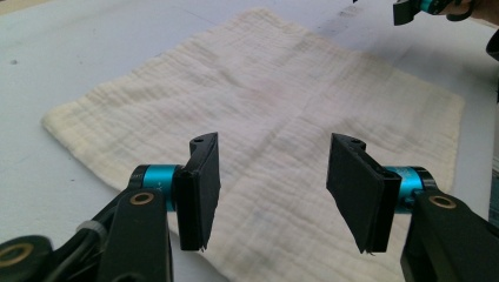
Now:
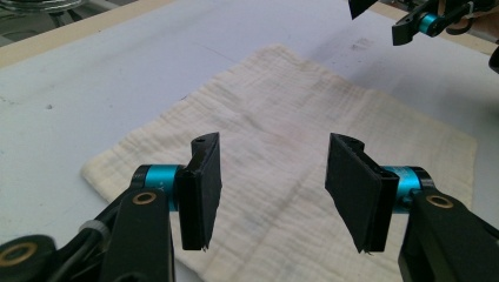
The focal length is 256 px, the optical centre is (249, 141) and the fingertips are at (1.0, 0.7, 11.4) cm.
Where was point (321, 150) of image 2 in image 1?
[300, 105]
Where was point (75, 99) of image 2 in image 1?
[43, 55]
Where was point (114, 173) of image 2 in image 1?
[77, 123]
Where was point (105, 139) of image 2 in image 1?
[70, 91]
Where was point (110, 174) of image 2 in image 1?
[72, 124]
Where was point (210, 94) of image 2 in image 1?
[186, 52]
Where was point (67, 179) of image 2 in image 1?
[27, 128]
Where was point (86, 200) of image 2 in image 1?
[46, 148]
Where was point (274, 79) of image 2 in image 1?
[255, 40]
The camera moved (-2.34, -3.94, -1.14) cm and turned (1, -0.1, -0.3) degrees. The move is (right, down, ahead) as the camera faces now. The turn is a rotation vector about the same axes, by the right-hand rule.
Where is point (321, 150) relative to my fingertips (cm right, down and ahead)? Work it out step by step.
Same point in image 1: (300, 105)
Lens distortion: small
With the camera's turn undone = (300, 105) rotated by (-1, 0.1, 0.3) degrees = (301, 110)
Parallax in y = 110 − 150 = -40 px
Pixels from centre = 110 − 141 = -31 px
Depth = (focal length × move down − pixels from centre × move ahead) ÷ parallax = (256 × (-3.94) − (-31) × (-1.14)) ÷ (-40) = (-1008.64 − 35.34) ÷ (-40) = -1043.98 ÷ (-40) = 26.1 cm
Right of the camera = (x − centre x) × depth ÷ focal length = (321 − 249) × 26.1 ÷ 256 = 7.3 cm
Down from the camera = (y − centre y) × depth ÷ focal length = (150 − 141) × 26.1 ÷ 256 = 0.9 cm
Offset = (right, down, depth) − fingertips = (7.3, 0.9, 26.1) − (1.0, 0.7, 11.4) = (6.3, 0.2, 14.7) cm
Is that point where the fingertips would close? no
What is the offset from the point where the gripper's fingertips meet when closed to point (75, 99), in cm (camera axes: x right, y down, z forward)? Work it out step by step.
Same point in image 1: (43, 55)
Lens distortion: small
With the camera's turn undone = (43, 55) rotated by (-1, 0.1, 0.3) degrees = (45, 59)
Parallax in y = 59 − 99 = -40 px
Pixels from centre = 59 − 141 = -82 px
Depth = (focal length × move down − pixels from centre × move ahead) ÷ parallax = (256 × (-3.94) − (-82) × (-1.14)) ÷ (-40) = (-1008.64 − 93.48) ÷ (-40) = -1102.12 ÷ (-40) = 27.6 cm
Right of the camera ≈ -19.0 cm
Down from the camera ≈ -4.5 cm
Offset = (right, down, depth) − fingertips = (-19.0, -4.5, 27.6) − (1.0, 0.7, 11.4) = (-20.0, -5.2, 16.2) cm
Is that point where the fingertips would close? no
